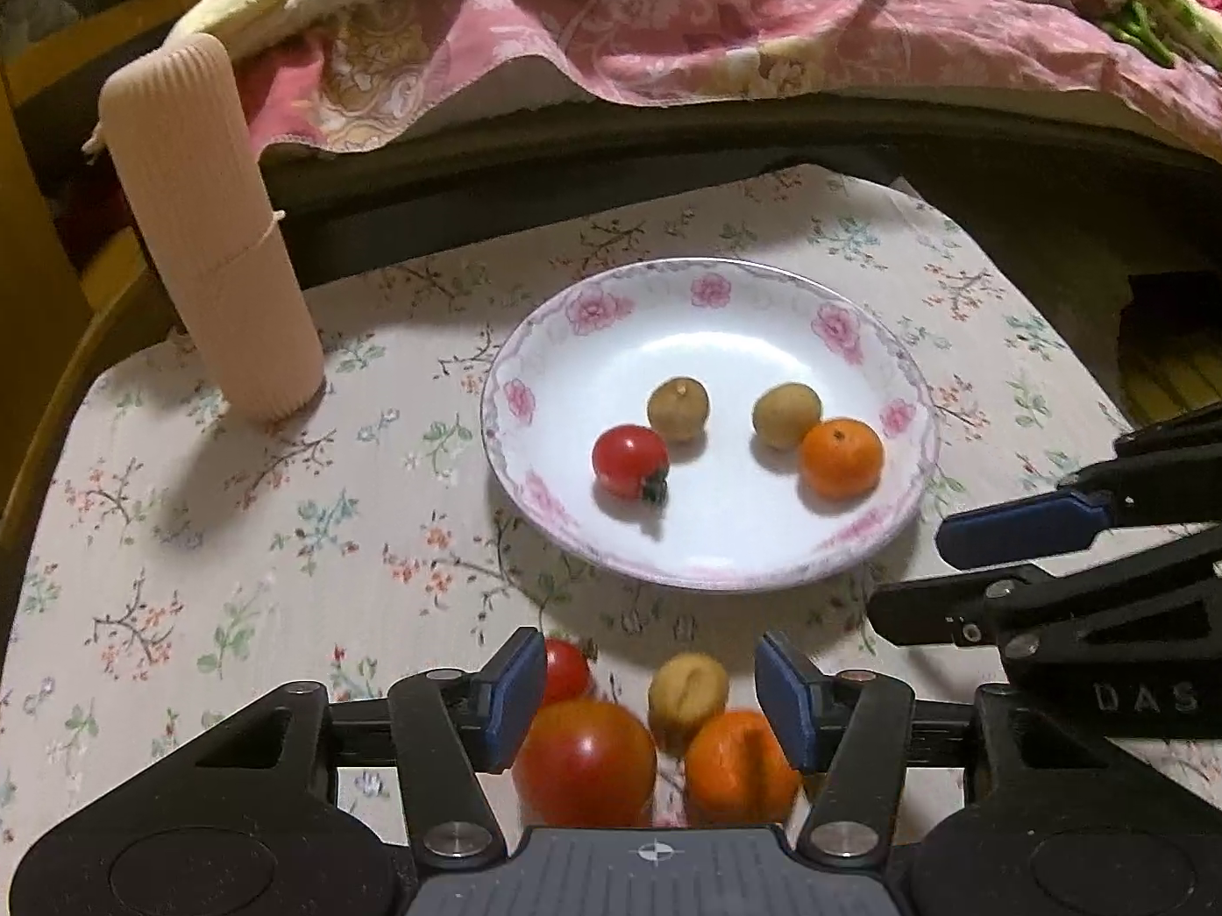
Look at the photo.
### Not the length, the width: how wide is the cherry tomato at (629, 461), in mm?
28 mm.

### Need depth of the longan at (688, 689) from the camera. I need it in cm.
19.1 cm.

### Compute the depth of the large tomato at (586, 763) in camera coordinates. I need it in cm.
16.1 cm.

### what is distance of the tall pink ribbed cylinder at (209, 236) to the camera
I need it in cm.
19.9 cm.

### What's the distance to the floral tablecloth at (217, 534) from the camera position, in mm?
241 mm.

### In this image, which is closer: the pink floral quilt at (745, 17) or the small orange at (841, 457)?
The small orange.

